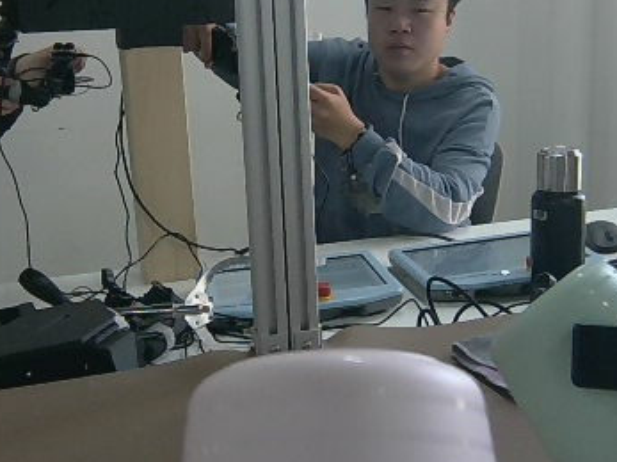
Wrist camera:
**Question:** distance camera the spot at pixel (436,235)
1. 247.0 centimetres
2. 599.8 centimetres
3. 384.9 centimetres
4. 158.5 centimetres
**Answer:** 4.

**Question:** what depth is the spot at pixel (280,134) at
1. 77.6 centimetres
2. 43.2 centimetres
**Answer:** 1.

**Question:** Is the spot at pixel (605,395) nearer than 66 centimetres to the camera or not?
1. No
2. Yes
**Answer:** 2.

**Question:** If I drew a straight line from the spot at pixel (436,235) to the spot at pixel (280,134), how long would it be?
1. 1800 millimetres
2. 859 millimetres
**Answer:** 2.

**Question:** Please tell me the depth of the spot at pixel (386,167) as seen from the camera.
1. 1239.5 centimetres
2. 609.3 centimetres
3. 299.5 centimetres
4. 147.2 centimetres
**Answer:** 4.

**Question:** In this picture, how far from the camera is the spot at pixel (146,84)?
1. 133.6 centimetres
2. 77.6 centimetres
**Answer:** 1.

